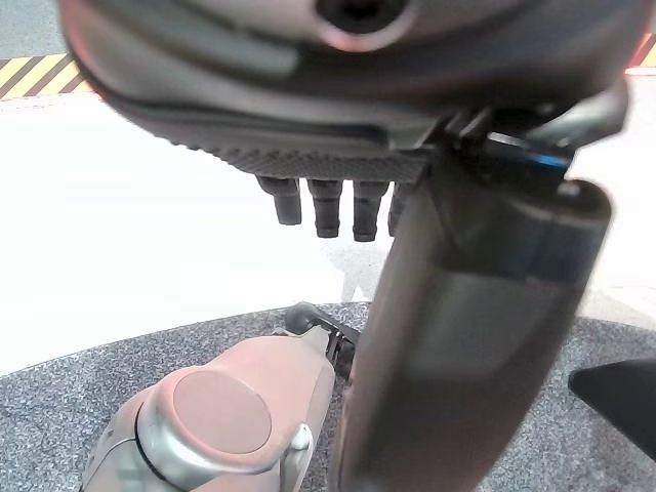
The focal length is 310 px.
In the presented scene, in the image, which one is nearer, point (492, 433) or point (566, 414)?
point (492, 433)

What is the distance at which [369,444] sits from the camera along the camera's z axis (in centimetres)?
8.2

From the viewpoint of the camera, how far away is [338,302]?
1.714 feet

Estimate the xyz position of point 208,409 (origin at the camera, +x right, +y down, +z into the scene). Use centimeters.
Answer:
(-6.7, 7.7, 15.7)

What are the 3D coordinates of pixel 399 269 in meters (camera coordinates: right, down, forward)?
(0.013, 0.002, 0.069)

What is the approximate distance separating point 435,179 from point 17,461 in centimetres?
73.1

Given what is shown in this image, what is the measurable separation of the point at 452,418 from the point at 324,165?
6.5 cm

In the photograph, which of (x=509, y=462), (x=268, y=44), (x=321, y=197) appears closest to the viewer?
(x=268, y=44)

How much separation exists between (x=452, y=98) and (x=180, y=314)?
54.5 centimetres

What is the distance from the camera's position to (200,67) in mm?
50

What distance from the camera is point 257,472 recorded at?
0.514ft

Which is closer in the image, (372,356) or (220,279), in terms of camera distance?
(372,356)

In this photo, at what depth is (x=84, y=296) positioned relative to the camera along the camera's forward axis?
0.498 m

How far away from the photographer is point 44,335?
0.487m

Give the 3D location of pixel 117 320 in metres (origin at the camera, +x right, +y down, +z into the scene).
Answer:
(-0.359, 0.100, 0.497)

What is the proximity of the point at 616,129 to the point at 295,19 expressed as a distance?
65 mm

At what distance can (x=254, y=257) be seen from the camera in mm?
524

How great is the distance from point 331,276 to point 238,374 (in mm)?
345

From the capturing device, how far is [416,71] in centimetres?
5.1

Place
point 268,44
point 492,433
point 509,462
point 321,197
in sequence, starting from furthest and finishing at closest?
1. point 509,462
2. point 321,197
3. point 492,433
4. point 268,44

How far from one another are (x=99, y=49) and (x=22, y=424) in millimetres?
684

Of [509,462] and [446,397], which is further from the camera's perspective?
[509,462]

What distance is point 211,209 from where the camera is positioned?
1.734 feet
